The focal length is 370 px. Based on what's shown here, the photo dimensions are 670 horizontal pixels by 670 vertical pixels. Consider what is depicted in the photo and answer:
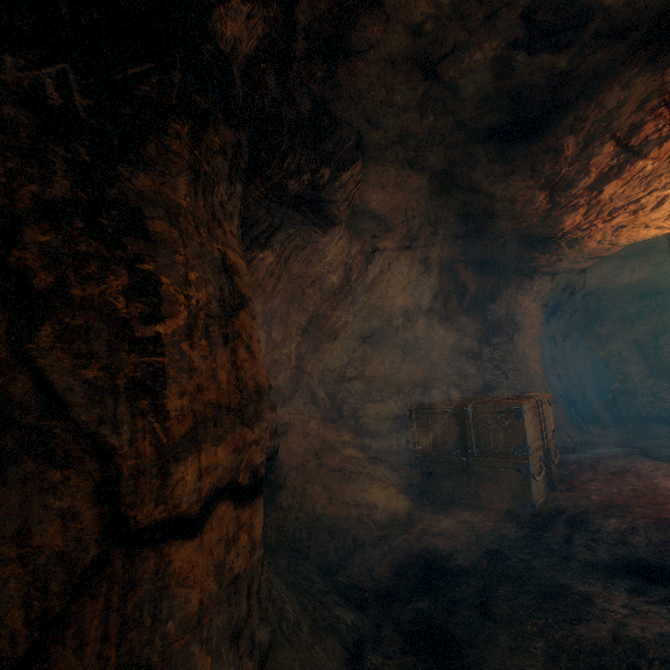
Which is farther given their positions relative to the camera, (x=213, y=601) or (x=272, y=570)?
(x=272, y=570)

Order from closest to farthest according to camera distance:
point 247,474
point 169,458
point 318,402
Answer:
1. point 169,458
2. point 247,474
3. point 318,402

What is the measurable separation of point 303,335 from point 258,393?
5.48 meters

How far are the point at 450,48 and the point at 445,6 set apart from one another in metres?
0.40

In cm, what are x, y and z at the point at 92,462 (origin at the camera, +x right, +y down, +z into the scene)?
(-96, 50, 145)

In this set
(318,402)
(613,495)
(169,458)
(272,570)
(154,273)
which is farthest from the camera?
(318,402)

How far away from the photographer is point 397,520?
19.0 feet

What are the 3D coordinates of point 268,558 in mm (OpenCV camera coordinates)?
(-742, 2500, 4096)

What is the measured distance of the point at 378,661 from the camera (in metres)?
2.86

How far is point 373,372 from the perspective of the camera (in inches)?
374

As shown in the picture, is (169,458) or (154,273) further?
(154,273)

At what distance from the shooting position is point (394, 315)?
10235 millimetres

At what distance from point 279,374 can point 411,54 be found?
17.9ft

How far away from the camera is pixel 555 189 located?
527 centimetres

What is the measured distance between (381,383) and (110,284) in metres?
8.47

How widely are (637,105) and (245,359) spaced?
510 centimetres

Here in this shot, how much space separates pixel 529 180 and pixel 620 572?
4838 millimetres

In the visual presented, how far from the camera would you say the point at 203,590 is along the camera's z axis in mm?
1710

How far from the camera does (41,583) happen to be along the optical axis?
4.32 ft

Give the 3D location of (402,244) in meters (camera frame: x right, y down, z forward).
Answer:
(1.46, -1.96, 8.12)

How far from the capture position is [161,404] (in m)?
1.65

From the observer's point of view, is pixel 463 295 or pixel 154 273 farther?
pixel 463 295

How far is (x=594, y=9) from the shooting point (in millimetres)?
3237
